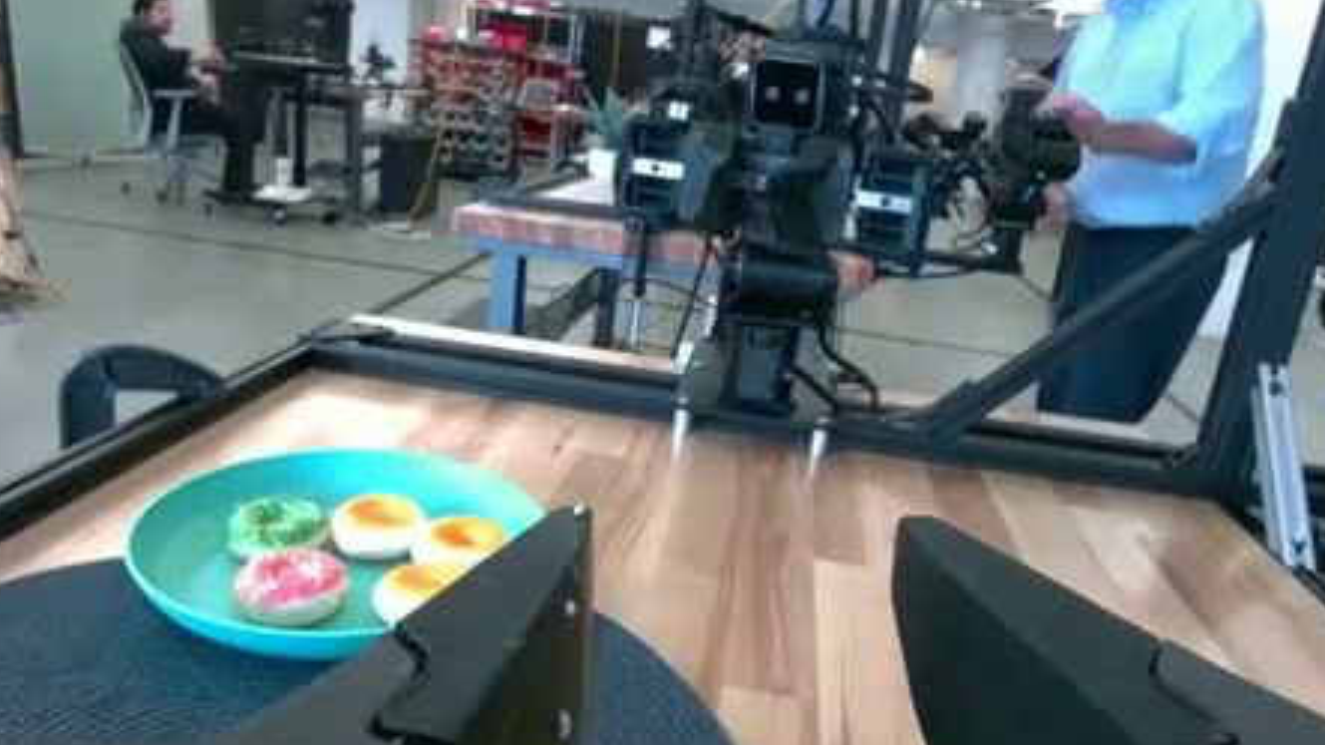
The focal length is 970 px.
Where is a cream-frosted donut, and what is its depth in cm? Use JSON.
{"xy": [294, 581], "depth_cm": 44.7}
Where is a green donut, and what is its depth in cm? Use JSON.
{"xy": [273, 522], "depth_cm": 49.9}
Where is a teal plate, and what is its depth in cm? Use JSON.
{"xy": [180, 563], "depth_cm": 47.7}
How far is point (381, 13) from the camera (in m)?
4.500
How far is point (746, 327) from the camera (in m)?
0.770
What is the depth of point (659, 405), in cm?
80.0
